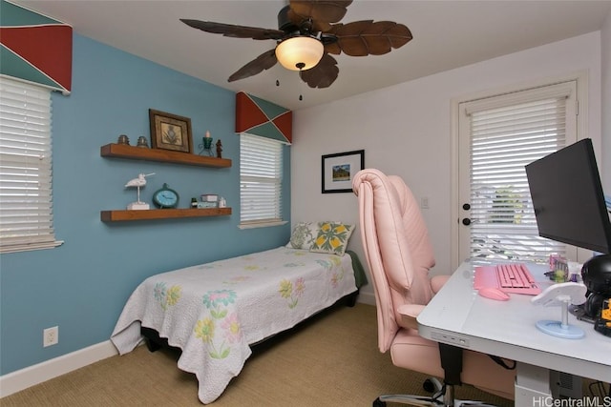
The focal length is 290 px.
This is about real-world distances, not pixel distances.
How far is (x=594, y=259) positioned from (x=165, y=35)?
2728mm

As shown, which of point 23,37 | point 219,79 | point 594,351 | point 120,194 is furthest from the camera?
point 219,79

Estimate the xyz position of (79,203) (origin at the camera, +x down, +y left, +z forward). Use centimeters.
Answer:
(0, 163, 212)

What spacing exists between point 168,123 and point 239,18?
3.73 ft

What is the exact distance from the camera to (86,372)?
2037mm

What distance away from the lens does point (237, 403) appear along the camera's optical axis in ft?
5.57

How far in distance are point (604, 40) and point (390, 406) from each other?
285 cm

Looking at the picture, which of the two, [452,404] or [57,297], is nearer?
[452,404]

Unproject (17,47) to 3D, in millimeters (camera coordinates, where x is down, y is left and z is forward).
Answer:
(-972, 1787, 1830)

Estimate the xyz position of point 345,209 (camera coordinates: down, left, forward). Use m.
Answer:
(0.07, -0.47, 3.52)

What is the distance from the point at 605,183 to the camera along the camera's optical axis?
2.07m

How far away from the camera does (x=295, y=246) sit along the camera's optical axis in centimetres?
351

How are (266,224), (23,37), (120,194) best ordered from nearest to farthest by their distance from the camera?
1. (23,37)
2. (120,194)
3. (266,224)

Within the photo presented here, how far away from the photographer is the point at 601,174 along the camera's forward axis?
7.13 ft

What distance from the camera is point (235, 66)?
269 centimetres

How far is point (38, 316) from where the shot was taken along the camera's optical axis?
1936mm

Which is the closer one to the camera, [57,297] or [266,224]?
[57,297]

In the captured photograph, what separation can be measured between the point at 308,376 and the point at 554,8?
115 inches

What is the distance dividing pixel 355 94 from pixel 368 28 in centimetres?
193

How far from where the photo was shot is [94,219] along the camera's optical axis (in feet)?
7.22

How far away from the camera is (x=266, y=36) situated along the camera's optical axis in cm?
160

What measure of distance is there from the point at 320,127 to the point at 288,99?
20.3 inches
